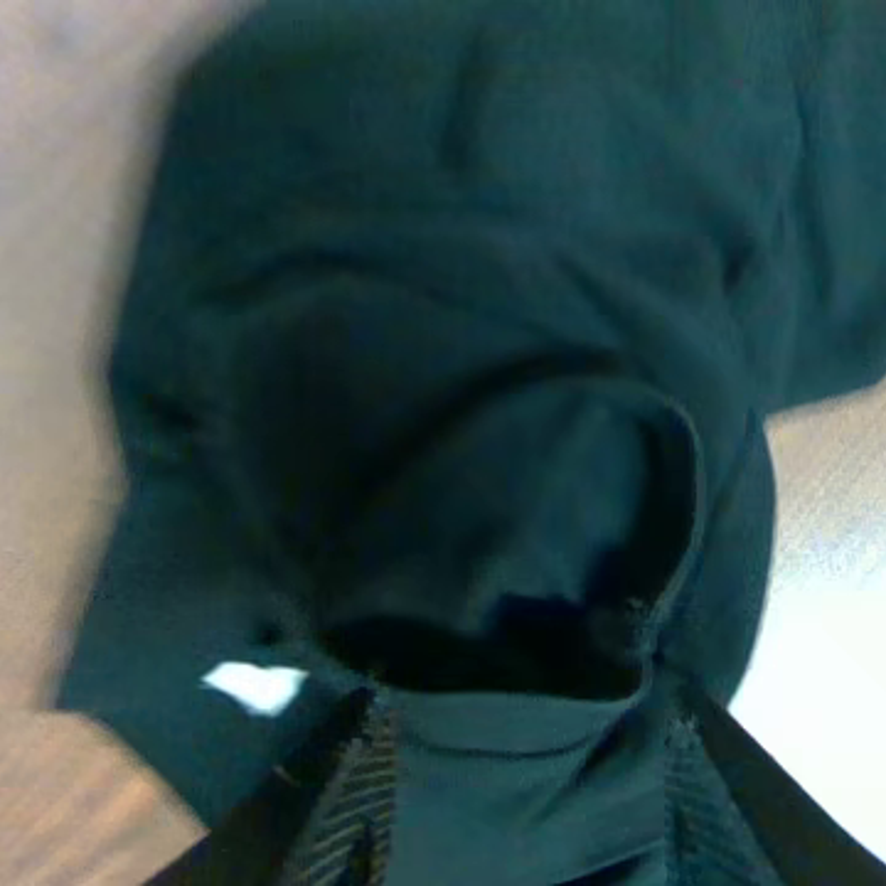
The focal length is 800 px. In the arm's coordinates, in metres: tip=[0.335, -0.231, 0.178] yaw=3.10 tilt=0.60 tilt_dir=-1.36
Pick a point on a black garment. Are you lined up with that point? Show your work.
Black garment: at (552, 232)
Spot straight below the gripper: (588, 621)
Offset right in the picture ≈ -0.012 m
Offset up in the picture ≈ 0.119 m
Picture right, in the arm's axes = (cos(yaw), sin(yaw)) = (cos(3.10), sin(3.10)) = (-0.999, 0.042)
Picture up, in the arm's axes = (-sin(yaw), cos(yaw)) = (-0.042, -0.999)
Move = offset right · picture right + offset up · picture up = -0.012 · (-0.999, 0.042) + 0.119 · (-0.042, -0.999) = (0.007, -0.119) m
Target = tip + move = (0.335, -0.231) + (0.007, -0.119) = (0.342, -0.350) m
Distance to move = √(0.007² + (-0.119)²) = 0.119 m
Lined up (within 0.02 m)? 0.119 ≥ 0.02, so no
